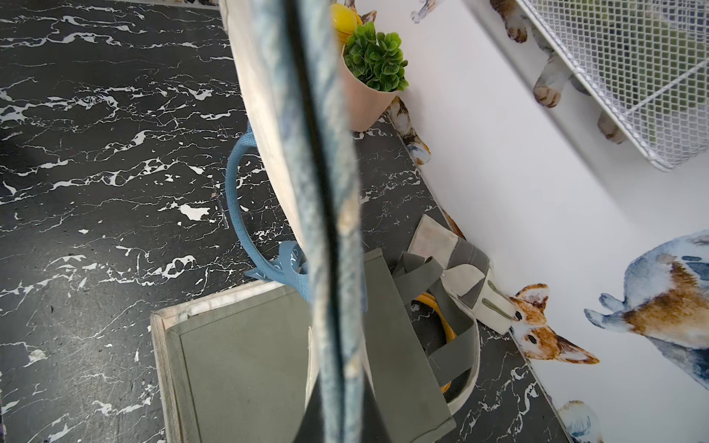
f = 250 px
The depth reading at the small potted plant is 18 inches.
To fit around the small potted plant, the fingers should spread 4 inches.
